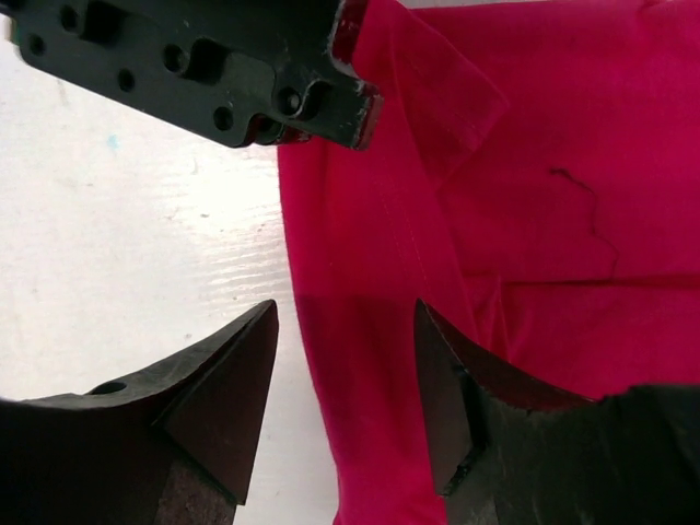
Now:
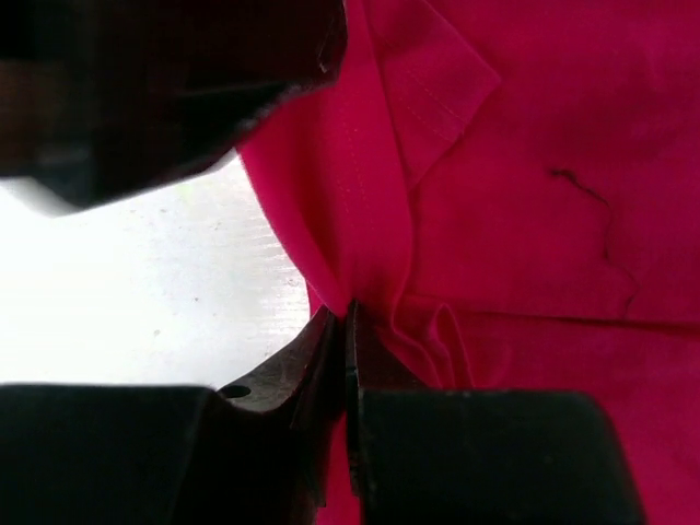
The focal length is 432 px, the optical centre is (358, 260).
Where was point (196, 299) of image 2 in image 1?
[242, 294]
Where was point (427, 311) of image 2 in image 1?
[461, 284]
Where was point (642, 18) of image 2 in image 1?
[607, 62]
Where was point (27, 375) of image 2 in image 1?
[39, 392]
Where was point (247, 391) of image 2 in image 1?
on the gripper
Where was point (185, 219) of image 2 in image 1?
[235, 219]
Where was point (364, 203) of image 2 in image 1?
[408, 198]
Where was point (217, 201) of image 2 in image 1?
[268, 202]
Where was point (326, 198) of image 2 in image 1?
[377, 194]
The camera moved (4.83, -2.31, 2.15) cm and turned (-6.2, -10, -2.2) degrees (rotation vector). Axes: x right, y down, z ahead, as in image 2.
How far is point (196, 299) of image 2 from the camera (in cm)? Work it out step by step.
In image 1: (242, 294)
Lens distortion: small
Corrected for the turn = (242, 294) rotated by (6.2, 10, 2.2) degrees = (320, 244)
Shift in x = 320 - 196 = 124 px
Pixels from centre = 320 - 358 = -38 px
Depth = (focal length · move right - pixels from centre · move ahead) / shift = (432 · 4.83 - (-38) · 2.15) / 124 = (2086.56 - (-81.7)) / 124 = 2168.26 / 124 = 17.5 cm
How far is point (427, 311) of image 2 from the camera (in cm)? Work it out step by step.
In image 1: (461, 284)
Lens distortion: small
Corrected for the turn = (461, 284) rotated by (6.2, 10, 2.2) degrees = (545, 243)
Shift in x = 545 - 427 = 118 px
Pixels from centre = 545 - 358 = 187 px
Depth = (focal length · move right - pixels from centre · move ahead) / shift = (432 · 4.83 - 187 · 2.15) / 118 = (2086.56 - 402.05) / 118 = 1684.51 / 118 = 14.3 cm
